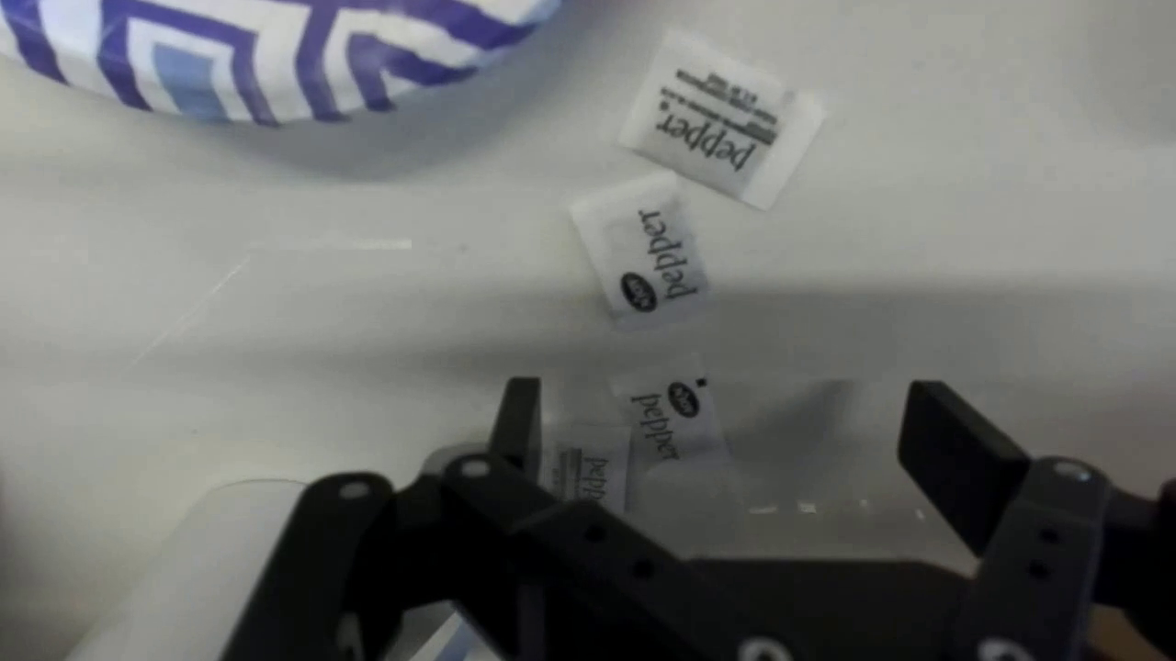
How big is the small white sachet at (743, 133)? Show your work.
True size ≈ 3.9 cm
Edge pixels: (644, 83), (799, 161)
Size in pixels = √((799 - 644)² + (161 - 83)²) = 174 px
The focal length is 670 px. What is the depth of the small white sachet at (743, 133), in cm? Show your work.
Distance = focal length × true size / size in pixels = 670 × 3.9 / 174 = 15.0 cm
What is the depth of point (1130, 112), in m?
0.143
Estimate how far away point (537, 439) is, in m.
0.145
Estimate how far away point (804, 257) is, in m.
0.162
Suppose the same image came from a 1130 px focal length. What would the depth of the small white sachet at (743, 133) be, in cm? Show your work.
Distance = focal length × true size / size in pixels = 1130 × 3.9 / 174 = 25.3 cm
